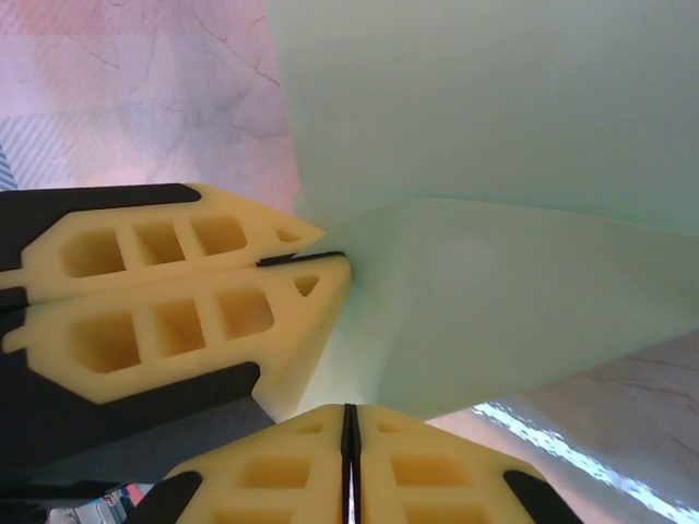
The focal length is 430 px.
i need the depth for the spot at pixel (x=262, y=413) That's 0.080 metres.
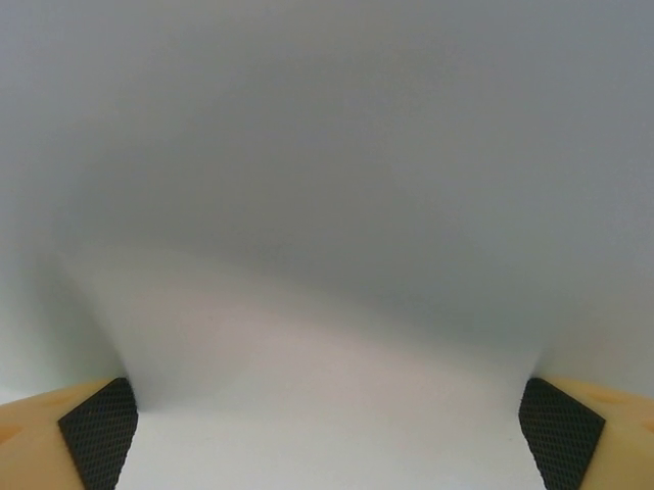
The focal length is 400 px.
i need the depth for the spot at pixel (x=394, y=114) That's 0.064 metres.
